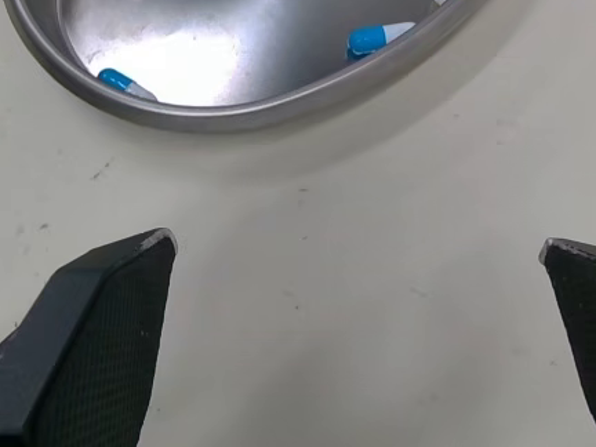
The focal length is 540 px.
Measured from the camera, the farther of the spot at (x=424, y=363) and the spot at (x=87, y=273) is the spot at (x=424, y=363).
From the lens, the spot at (x=131, y=258) is about 8.2 centimeters away.
From the viewpoint of this photo, the spot at (x=381, y=88) is 16.4 centimeters away.
Measured from the camera, the spot at (x=206, y=138) is 16.2 centimeters away.
The z-distance from the camera to the spot at (x=432, y=284) is 14.4 centimeters.
Looking through the camera, the spot at (x=181, y=185) is about 15.8 centimeters away.
A straight line from the spot at (x=131, y=258) to the spot at (x=87, y=273) would be 0.9 centimeters long.
The 3D distance between the spot at (x=381, y=88) and the spot at (x=181, y=185) comes to 6.7 centimeters.
